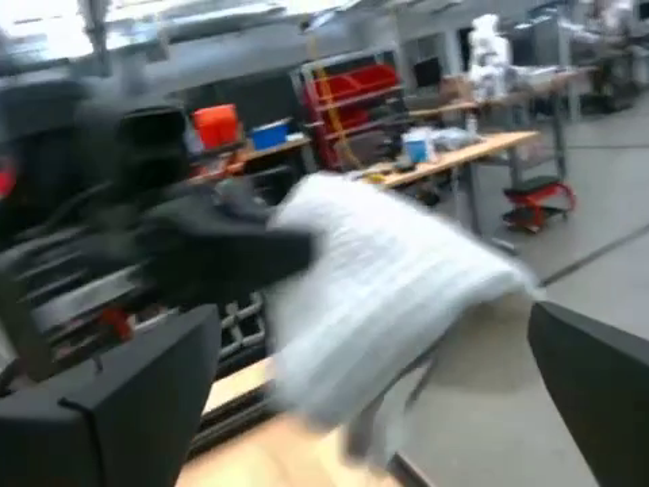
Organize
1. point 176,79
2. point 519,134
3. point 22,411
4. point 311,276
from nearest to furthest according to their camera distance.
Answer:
point 22,411
point 311,276
point 519,134
point 176,79

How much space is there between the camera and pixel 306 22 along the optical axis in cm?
463.8

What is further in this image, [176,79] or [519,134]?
[176,79]

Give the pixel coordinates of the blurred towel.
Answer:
[371,290]

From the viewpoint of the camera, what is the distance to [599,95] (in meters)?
5.254

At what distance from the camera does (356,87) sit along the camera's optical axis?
4302 millimetres

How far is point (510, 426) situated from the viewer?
163.1 centimetres

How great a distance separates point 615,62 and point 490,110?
3.073m

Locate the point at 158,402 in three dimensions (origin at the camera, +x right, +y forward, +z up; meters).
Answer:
(-0.029, 0.077, -0.028)

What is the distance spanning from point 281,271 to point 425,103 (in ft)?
12.880

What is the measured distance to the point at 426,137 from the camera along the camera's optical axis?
9.424ft

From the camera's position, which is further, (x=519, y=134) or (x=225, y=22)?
(x=225, y=22)

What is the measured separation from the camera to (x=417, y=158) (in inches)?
113.05

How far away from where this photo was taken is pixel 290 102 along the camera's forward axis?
176.08 inches

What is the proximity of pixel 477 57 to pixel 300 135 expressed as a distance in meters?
1.686

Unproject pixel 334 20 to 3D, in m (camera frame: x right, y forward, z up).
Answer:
(0.109, 4.695, 2.394)

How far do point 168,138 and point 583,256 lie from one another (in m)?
2.949

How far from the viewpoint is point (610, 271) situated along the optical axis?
244.3 centimetres
